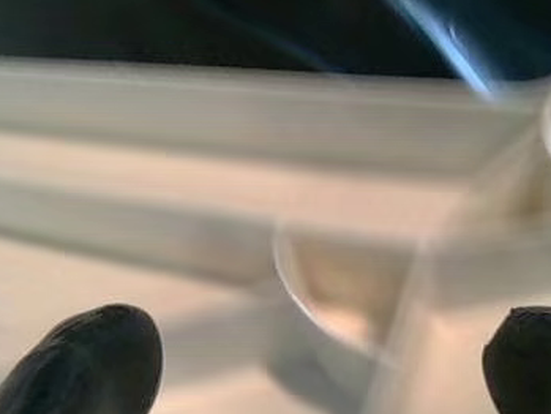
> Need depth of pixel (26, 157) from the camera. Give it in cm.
roughly 22.0 centimetres
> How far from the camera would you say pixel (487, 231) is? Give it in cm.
roughly 15.1 centimetres
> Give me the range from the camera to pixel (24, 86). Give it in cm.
roughly 23.5 centimetres
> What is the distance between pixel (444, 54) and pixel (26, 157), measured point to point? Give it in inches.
roughly 5.6 inches
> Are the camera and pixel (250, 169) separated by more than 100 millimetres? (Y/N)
Y
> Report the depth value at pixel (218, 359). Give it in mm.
roughly 148 millimetres
